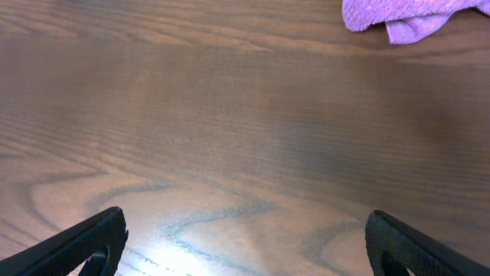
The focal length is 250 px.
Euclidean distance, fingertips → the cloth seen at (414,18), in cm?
About 29.5 cm.

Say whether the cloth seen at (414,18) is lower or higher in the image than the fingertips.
Higher.

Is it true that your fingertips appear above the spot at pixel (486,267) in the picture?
Yes.

